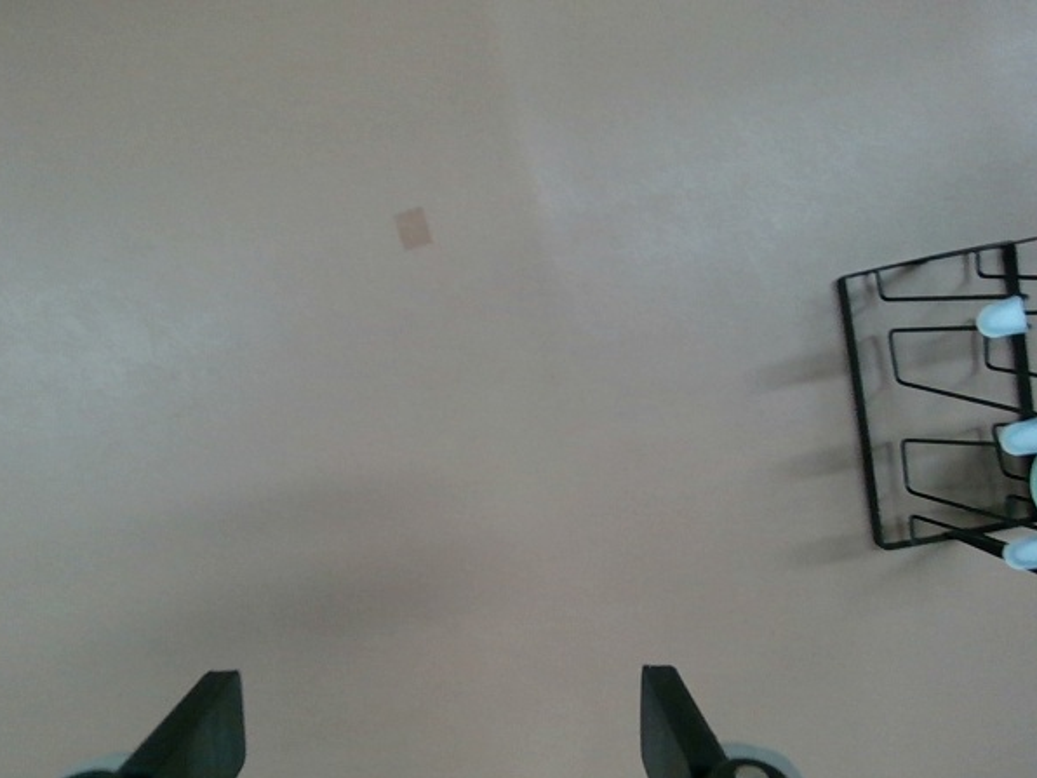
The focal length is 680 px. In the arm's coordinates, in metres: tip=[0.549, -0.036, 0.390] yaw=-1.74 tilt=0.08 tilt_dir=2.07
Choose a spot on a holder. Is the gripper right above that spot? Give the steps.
Holder: at (1004, 317)
Where the gripper would land: (503, 435)
Gap right in the picture ≈ 0.293 m
Gap up in the picture ≈ 0.088 m
Picture right, in the arm's axes = (cos(yaw), sin(yaw)) = (cos(-1.74), sin(-1.74)) = (-0.168, -0.986)
Picture up, in the arm's axes = (-sin(yaw), cos(yaw)) = (0.986, -0.168)
Move = gap right × picture right + gap up × picture up = 0.293 × (-0.168, -0.986) + 0.088 × (0.986, -0.168) = (0.038, -0.304) m
Target = tip + move = (0.549, -0.036) + (0.038, -0.304) = (0.587, -0.340) m
Length of the move = √(0.038² + (-0.304)²) = 0.306 m
Lined up (within 0.02 m)? 0.306 ≥ 0.02, so no
